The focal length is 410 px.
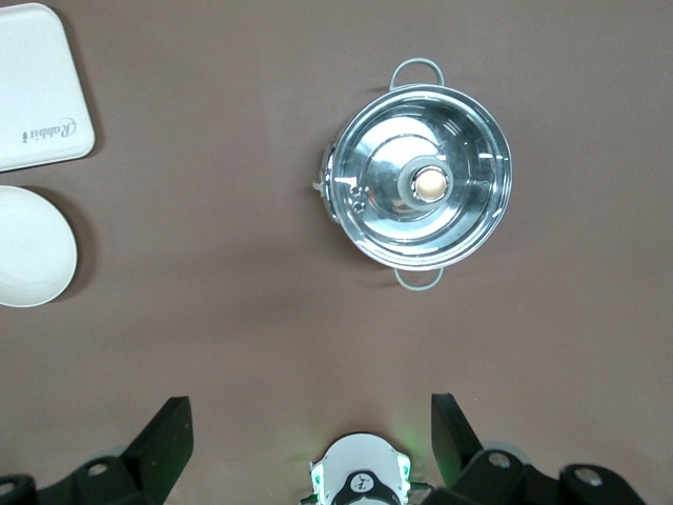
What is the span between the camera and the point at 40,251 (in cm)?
67.0

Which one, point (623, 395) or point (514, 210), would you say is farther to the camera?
point (623, 395)

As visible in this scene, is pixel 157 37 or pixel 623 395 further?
pixel 623 395

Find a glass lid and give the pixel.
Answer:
(420,188)

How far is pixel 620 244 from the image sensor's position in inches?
27.19

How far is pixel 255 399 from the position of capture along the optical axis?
0.74 meters

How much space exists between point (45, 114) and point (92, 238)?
0.658 ft

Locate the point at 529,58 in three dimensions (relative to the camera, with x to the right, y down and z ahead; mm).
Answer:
(294, -302, 622)

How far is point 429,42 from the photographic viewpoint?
615 mm

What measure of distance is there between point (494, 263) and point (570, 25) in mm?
382

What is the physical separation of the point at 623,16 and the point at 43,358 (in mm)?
1103

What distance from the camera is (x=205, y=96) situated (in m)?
0.63

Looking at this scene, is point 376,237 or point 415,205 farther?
point 376,237

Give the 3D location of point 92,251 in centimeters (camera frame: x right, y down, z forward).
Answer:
(-41.3, -0.4, 67.6)

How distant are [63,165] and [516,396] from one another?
87.6 centimetres

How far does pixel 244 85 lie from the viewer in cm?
62.3

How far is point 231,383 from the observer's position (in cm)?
73.3

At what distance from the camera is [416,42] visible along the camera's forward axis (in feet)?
2.02
